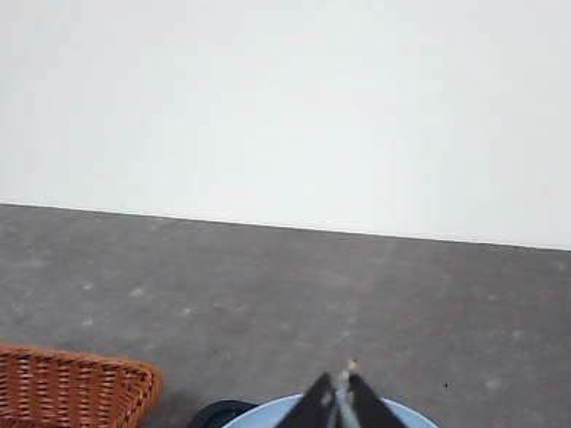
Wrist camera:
Input: The spot at pixel (181, 236) is further than the spot at pixel (477, 357) by how much?
Output: approx. 295 mm
Input: Which lies at a shorter distance from the camera: the spot at pixel (405, 280) or the spot at pixel (51, 98)?
Output: the spot at pixel (405, 280)
Input: Along the viewing direction, how far away is the spot at pixel (415, 246)?
Output: approx. 803 mm
